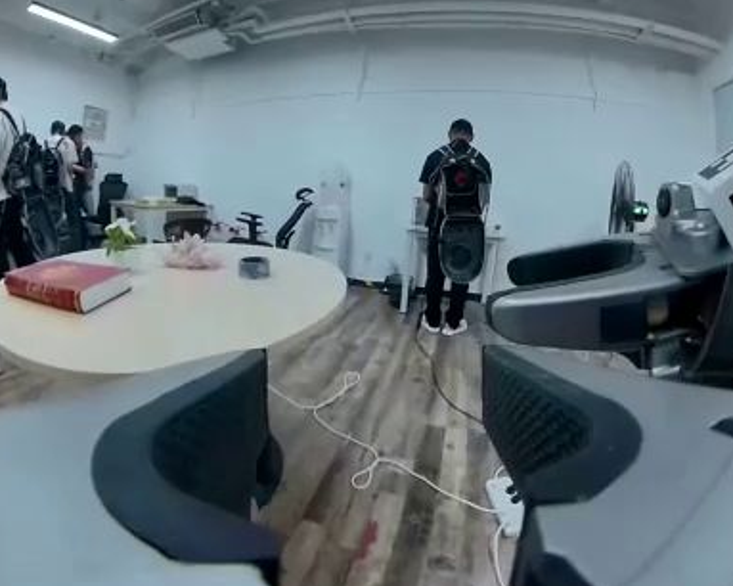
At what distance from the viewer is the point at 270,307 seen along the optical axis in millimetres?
643

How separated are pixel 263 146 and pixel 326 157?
3.021ft

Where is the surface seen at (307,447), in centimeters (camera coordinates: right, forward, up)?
(-24.4, 120.0, -65.0)

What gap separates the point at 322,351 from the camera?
76.73 inches

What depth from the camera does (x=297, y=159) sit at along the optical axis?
3116 mm

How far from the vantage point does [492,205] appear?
2.662 m

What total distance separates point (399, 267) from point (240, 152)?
2540 millimetres

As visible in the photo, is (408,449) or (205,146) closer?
(408,449)

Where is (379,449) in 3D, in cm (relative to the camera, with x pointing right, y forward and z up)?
(5.1, 121.5, -66.1)

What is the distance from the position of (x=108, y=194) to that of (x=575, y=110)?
6.598 m

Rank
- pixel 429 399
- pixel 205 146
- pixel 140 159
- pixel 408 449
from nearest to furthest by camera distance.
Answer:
pixel 408 449 < pixel 429 399 < pixel 205 146 < pixel 140 159

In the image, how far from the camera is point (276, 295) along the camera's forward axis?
0.708 meters

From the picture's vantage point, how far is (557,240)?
2.570m

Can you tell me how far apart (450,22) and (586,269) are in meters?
3.111

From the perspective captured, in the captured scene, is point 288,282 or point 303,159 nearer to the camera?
point 288,282

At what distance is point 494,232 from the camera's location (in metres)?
2.272

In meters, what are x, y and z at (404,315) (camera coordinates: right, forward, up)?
(0.334, 2.592, -0.199)

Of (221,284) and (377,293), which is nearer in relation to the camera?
(221,284)

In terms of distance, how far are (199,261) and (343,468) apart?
91.6 centimetres

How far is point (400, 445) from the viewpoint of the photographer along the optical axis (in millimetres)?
1233

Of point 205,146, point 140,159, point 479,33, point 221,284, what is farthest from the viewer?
point 140,159

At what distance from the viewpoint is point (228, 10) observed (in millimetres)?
2245

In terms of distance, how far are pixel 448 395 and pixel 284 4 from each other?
13.867 ft
